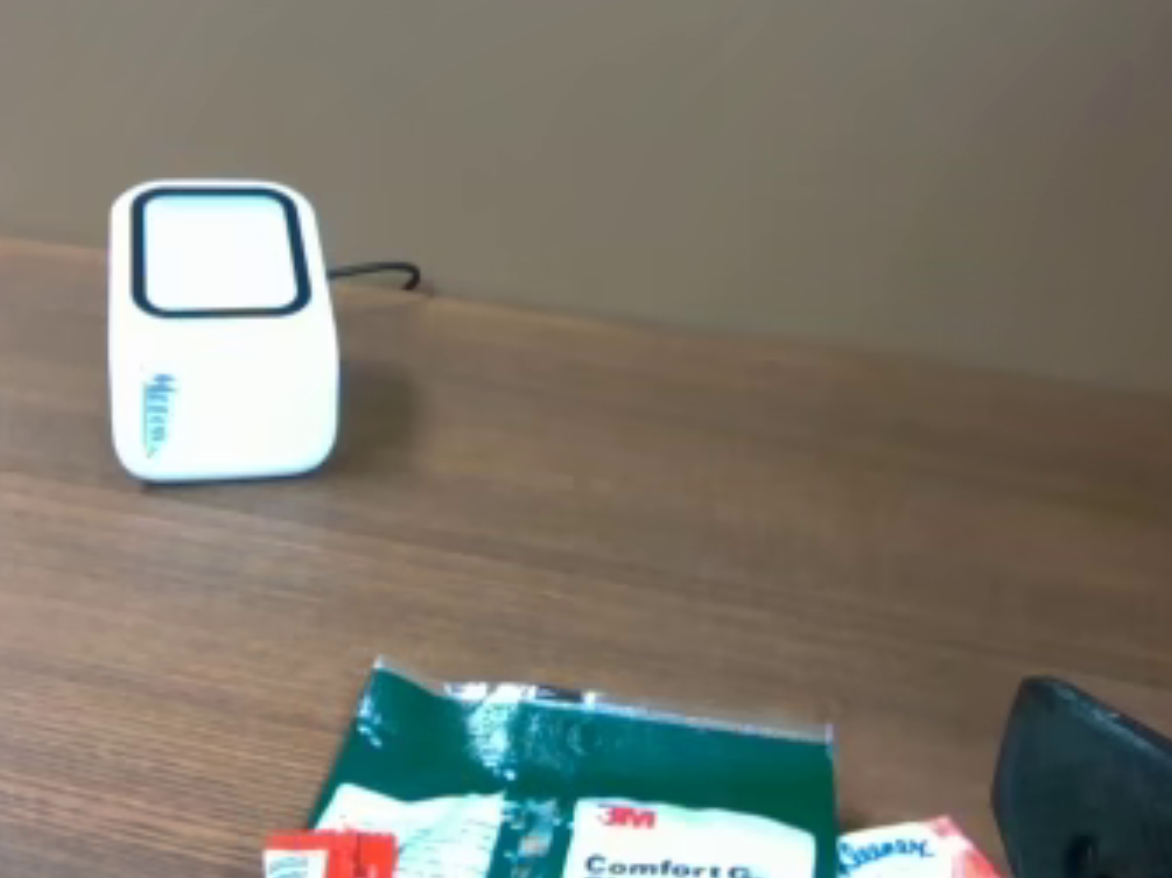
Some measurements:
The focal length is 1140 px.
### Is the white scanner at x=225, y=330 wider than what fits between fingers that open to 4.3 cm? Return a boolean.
true

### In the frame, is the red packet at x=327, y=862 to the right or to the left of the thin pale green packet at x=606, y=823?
left

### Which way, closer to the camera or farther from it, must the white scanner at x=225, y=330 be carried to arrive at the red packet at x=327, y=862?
closer

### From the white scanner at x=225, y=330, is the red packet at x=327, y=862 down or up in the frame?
down

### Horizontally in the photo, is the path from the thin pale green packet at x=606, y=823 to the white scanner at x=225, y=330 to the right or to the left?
left

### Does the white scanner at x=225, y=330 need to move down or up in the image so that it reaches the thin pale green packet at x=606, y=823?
down

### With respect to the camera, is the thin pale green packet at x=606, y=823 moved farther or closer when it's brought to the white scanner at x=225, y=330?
farther

